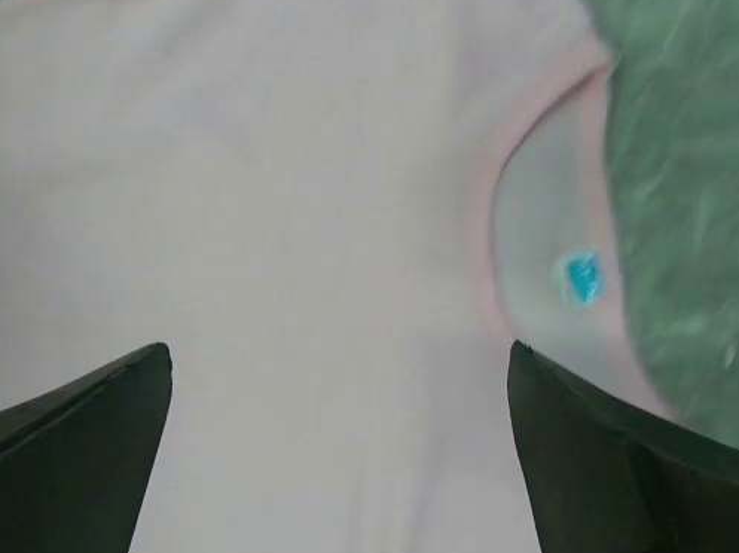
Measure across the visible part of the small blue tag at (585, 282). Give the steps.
Physical size ≈ 2.3 cm
Edge pixels: (579, 256), (590, 303)
Size in the image = √((590 − 579)² + (303 − 256)²) = 48 px
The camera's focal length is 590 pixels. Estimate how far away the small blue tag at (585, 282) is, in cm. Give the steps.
Depth = focal length × physical size ÷ size in the image = 590 × 2.3 ÷ 48 = 28.3 cm
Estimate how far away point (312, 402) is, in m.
0.32
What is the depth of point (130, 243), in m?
0.34
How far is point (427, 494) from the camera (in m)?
0.30
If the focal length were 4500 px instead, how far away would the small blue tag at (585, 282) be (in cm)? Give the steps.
Depth = focal length × physical size ÷ size in the image = 4500 × 2.3 ÷ 48 = 215.6 cm
